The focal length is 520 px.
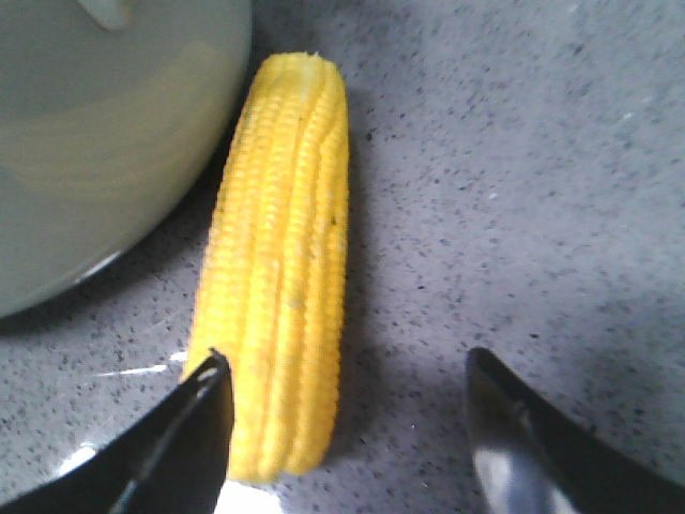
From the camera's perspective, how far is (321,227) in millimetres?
178

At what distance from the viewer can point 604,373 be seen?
0.603 feet

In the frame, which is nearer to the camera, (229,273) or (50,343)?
(229,273)

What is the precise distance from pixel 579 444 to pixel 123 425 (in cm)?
17.5

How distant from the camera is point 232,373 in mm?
156

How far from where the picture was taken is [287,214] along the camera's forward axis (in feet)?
0.570

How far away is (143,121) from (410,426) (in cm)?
13.7

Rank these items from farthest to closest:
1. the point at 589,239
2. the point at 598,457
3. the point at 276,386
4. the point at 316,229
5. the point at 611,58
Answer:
the point at 611,58, the point at 589,239, the point at 316,229, the point at 276,386, the point at 598,457

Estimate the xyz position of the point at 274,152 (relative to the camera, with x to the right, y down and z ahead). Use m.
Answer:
(-0.025, -0.032, 0.182)

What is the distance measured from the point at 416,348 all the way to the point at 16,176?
14.0 centimetres

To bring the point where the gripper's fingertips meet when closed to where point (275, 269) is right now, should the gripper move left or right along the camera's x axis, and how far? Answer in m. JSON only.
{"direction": "left", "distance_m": 0.023}

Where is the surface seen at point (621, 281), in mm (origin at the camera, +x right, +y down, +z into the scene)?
(101, 13, 194)

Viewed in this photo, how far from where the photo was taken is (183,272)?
0.718 feet

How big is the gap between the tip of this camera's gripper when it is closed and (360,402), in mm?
78

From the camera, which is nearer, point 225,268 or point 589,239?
point 225,268

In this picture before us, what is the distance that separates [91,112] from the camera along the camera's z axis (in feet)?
0.500

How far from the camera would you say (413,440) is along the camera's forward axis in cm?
18.5

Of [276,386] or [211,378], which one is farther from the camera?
[276,386]

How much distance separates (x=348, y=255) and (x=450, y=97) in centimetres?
8.4

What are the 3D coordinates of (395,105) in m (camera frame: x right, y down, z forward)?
(0.022, -0.062, 0.233)

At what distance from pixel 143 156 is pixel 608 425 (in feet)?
0.593

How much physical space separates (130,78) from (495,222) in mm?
139

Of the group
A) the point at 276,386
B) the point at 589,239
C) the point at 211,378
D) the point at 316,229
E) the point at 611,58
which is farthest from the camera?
the point at 611,58

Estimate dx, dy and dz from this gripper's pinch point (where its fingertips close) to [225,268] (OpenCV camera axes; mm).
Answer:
(-40, -25, 51)

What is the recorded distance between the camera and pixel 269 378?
0.156m

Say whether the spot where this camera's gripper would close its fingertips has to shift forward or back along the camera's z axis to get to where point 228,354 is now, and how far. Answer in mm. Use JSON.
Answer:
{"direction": "forward", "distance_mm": 41}

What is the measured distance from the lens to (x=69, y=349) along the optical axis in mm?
214
